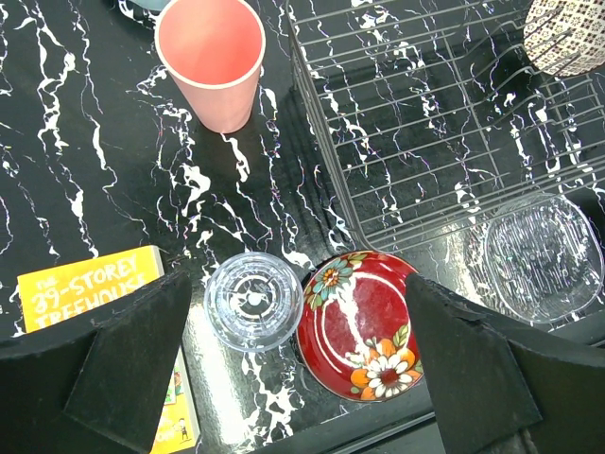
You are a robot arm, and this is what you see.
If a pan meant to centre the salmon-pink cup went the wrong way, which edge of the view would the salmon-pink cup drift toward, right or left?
left
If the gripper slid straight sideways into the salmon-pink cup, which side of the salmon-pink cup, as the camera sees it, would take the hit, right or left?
right
